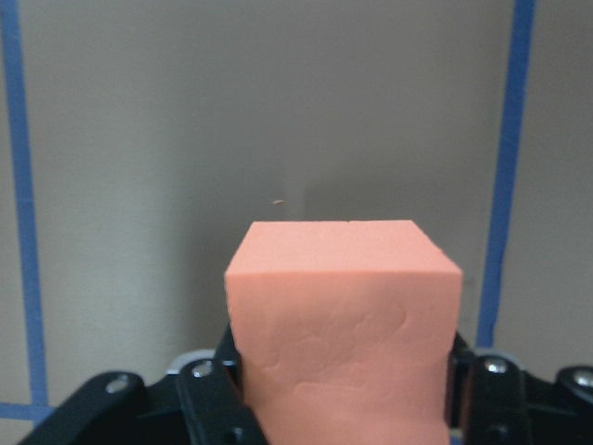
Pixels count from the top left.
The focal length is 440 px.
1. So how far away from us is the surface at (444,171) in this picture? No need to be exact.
21cm.
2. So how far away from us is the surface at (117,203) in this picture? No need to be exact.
22cm.
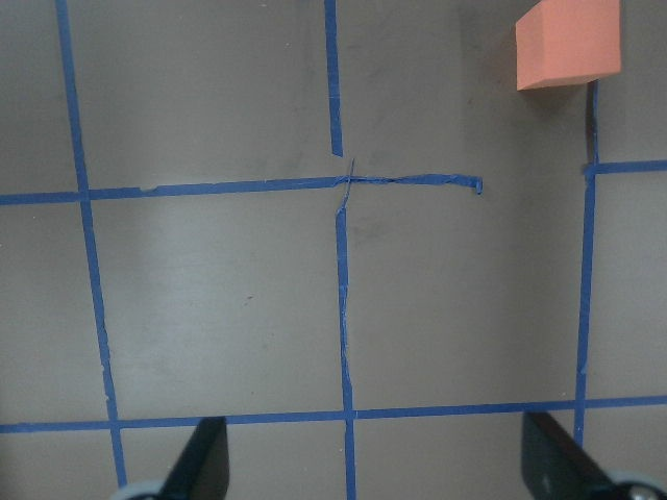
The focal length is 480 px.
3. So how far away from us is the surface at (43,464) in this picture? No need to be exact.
51cm.
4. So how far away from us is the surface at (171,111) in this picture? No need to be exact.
45cm.
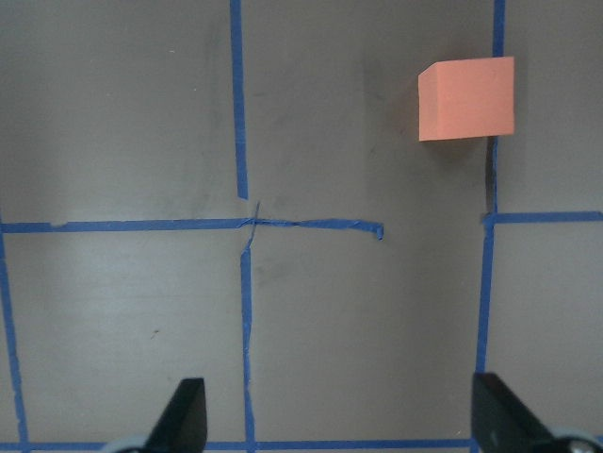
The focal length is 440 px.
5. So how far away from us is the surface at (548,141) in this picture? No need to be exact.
41cm.
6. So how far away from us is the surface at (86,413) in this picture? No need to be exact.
46cm.
